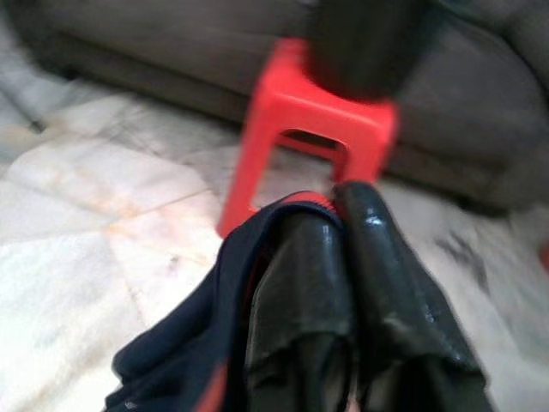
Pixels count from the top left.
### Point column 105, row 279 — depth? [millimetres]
approximately 787 millimetres

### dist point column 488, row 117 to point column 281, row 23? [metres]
approximately 0.569 metres

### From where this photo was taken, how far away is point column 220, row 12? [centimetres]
approximately 86.0 centimetres

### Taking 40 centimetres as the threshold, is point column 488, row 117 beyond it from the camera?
yes

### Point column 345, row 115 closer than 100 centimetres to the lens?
yes

